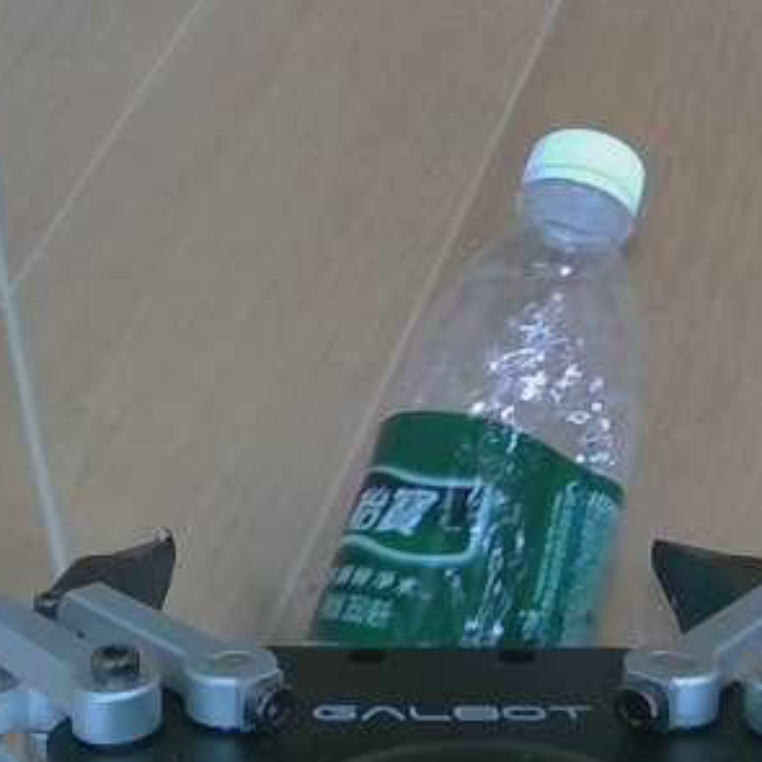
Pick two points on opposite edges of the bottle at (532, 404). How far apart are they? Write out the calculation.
Real span ≈ 5.8 cm
Opposite edges: (399, 373), (636, 428)
Apparent span = √((636 - 399)² + (428 - 373)²) = 243 px
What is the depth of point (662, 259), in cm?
29.9
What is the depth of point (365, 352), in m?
0.31
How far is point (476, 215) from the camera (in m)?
0.32
